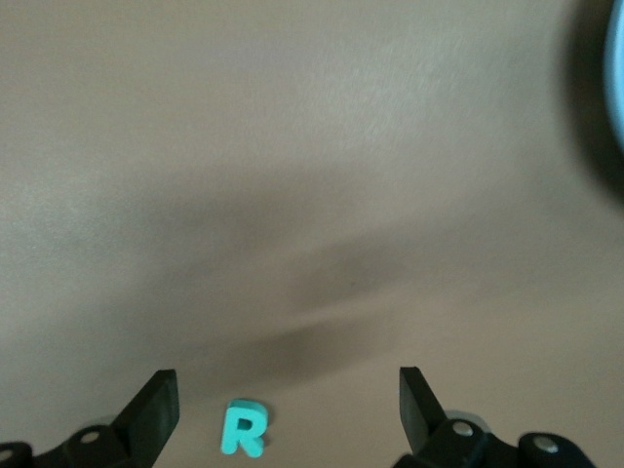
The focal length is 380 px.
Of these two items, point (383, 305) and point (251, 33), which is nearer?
point (251, 33)

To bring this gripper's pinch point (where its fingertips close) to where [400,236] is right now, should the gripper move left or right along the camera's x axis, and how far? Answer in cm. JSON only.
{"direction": "right", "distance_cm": 5.9}

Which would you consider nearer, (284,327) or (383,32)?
(383,32)

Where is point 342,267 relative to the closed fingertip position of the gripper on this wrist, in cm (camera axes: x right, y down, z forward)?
(2.7, -4.1, 5.2)

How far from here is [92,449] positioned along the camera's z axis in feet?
0.319

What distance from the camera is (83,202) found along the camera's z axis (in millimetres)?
203

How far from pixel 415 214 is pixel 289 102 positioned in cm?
9.2

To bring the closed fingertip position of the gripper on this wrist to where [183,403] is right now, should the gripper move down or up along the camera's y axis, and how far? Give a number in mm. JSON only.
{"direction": "down", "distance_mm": 43}

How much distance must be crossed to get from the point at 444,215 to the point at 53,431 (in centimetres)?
27.0

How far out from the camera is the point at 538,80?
0.197 metres

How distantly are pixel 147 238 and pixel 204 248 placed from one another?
31 millimetres

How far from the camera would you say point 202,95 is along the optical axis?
0.194 metres

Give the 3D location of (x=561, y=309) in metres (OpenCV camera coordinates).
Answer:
(0.149, 0.045, 0.225)

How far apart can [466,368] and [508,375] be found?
0.091 ft

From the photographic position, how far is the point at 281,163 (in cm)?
20.2

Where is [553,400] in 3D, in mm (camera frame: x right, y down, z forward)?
(152, 105, 237)

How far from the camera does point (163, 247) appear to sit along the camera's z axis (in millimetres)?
210

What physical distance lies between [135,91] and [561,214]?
0.241m

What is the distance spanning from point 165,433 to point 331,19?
0.651 ft

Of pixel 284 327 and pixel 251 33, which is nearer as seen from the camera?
pixel 251 33

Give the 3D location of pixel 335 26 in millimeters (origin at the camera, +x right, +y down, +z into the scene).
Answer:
(11, -105, 189)

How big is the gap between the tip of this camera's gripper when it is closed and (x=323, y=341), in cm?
6.3

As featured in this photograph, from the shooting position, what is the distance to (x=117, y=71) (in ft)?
0.623

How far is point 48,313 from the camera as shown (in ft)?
0.708

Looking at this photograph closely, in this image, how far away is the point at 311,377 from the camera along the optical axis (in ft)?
0.752
